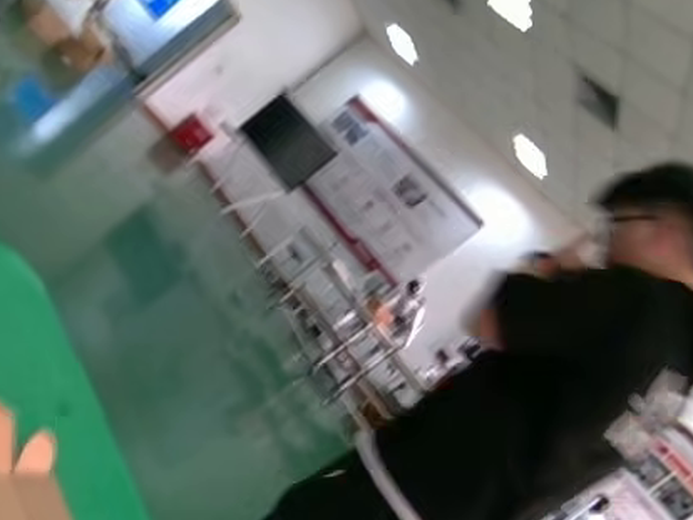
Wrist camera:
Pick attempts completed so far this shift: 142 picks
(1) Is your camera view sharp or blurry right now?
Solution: Blurry and tilted
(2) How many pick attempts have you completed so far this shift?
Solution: 142 picks
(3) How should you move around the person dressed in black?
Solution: Slowly, keeping clear of them
(4) For my depth test, please say which of the point at (248, 452) and the spot near (385, 189) is the farther object.
Solution: The spot near (385, 189).
(5) depth from camera for the point at (364, 142)
Solution: 6.59m.
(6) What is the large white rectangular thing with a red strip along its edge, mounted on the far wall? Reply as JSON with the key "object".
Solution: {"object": "notice board"}
